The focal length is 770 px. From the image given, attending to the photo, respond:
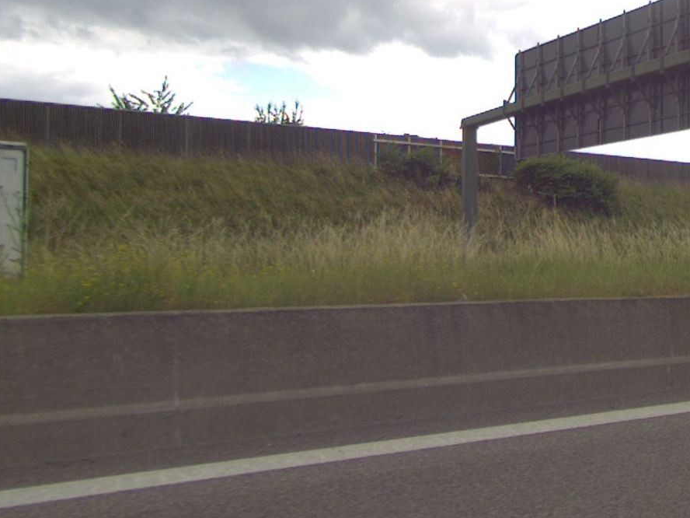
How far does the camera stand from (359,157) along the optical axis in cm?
4118

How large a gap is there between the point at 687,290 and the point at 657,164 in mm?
46663

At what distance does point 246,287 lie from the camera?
21.2 ft

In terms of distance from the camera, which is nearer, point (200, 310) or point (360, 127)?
point (200, 310)

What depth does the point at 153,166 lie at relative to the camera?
34.9m

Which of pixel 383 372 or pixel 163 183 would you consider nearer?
pixel 383 372

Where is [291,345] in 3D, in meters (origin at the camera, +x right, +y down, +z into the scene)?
(-0.39, 0.64, 6.03)

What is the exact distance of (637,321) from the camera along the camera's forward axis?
7518mm

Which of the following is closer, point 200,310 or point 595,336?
point 200,310

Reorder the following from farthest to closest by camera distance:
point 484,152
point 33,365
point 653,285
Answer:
point 484,152, point 653,285, point 33,365

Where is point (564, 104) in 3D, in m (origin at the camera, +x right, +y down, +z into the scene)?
(8.30, -5.60, 28.05)

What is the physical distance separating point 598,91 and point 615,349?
21.2 metres

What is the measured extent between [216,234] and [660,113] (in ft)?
58.6

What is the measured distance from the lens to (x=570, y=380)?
6996mm

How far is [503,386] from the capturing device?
6.74 m

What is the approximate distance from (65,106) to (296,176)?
10.6 m

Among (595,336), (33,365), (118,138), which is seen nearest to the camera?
(33,365)

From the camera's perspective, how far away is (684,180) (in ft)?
163

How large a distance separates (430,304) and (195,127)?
33.0m

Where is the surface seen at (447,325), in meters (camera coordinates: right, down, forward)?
(0.90, 0.56, 6.60)

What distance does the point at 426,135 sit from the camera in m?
42.9

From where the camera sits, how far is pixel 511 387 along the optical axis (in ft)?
22.4

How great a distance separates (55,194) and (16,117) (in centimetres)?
1933
